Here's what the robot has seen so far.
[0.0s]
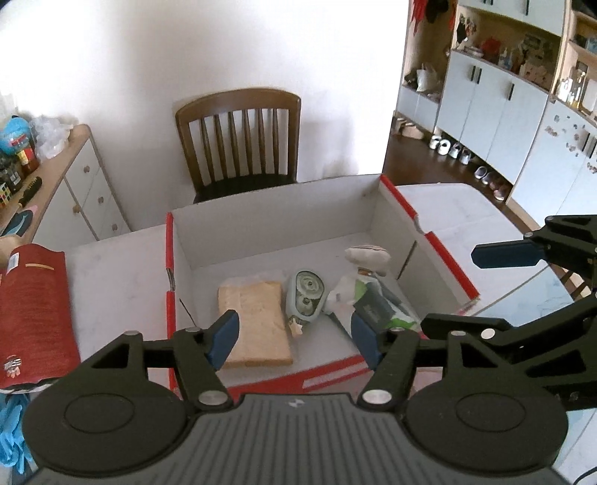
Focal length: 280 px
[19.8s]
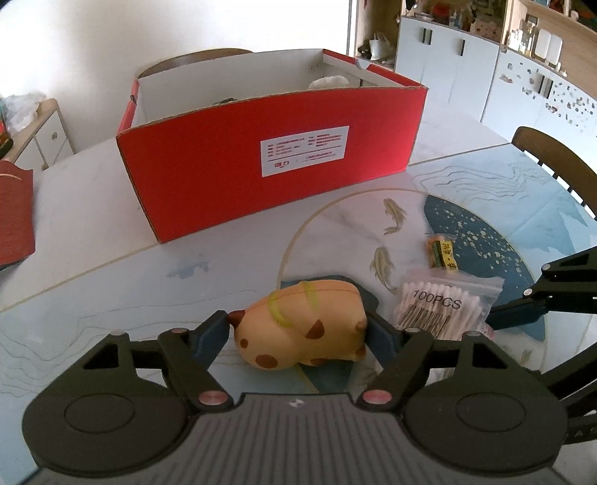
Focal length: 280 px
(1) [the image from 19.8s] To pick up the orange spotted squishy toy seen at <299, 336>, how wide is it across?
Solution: 0.042 metres
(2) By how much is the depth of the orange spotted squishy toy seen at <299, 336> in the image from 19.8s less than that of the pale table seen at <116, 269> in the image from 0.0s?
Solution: 0.238 metres
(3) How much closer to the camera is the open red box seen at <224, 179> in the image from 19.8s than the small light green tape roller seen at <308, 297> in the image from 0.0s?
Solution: 0.111 metres
